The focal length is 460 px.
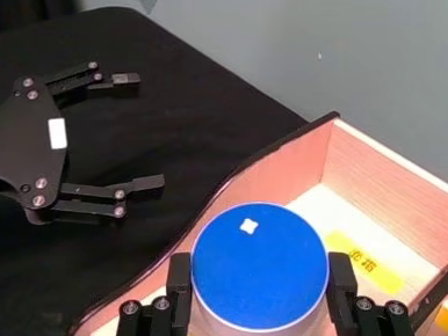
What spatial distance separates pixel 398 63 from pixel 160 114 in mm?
260

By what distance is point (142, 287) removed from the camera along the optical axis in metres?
0.245

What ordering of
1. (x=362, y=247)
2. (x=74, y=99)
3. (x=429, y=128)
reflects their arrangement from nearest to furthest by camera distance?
(x=362, y=247) < (x=74, y=99) < (x=429, y=128)

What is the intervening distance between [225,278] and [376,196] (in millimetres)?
158

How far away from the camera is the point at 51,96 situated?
28.1cm

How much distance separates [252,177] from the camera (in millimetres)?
256

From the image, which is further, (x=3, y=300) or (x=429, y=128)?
(x=429, y=128)

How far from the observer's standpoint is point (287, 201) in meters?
0.298

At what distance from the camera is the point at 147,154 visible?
1.527 feet

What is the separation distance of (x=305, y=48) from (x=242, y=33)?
10.4 cm

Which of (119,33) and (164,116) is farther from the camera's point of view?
(119,33)

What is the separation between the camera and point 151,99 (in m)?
0.540

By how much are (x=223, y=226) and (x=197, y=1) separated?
1.619ft

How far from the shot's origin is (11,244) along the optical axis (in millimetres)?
379

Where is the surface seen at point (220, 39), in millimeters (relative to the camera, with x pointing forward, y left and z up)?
(589, 4, 169)

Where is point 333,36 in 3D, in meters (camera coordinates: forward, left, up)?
(0.440, -0.109, 0.131)

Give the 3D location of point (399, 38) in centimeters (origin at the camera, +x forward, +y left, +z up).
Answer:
(38.3, -15.3, 11.2)

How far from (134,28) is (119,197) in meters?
0.484

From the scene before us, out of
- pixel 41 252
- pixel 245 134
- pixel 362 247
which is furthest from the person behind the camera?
pixel 245 134

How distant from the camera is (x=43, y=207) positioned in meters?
0.245

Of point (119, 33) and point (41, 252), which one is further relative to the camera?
point (119, 33)

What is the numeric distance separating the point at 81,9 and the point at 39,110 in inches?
28.60

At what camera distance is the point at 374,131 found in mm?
452
